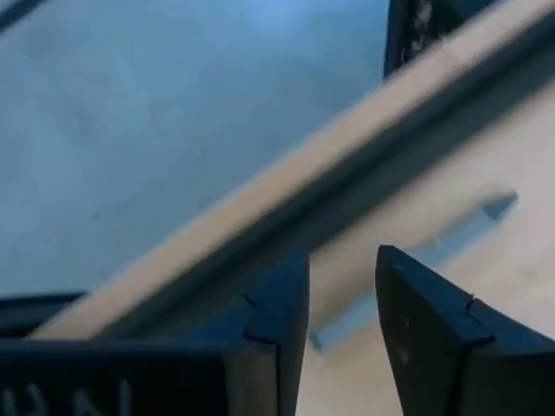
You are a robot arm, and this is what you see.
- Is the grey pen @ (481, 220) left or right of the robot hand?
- I'd say right.
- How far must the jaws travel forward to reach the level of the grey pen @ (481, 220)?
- 3.2 cm along the approach axis.
